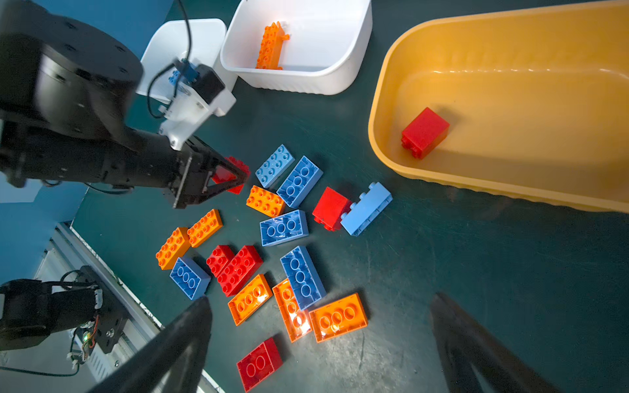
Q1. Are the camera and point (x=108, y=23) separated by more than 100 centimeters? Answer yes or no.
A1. No.

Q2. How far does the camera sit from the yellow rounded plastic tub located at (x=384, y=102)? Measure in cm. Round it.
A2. About 26 centimeters.

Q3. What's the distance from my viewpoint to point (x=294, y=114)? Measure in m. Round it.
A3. About 0.37 meters.

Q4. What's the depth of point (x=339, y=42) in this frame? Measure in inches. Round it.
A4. About 14 inches.

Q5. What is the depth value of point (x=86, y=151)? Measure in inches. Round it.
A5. About 8 inches.

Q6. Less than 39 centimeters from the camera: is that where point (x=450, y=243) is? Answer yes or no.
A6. Yes.

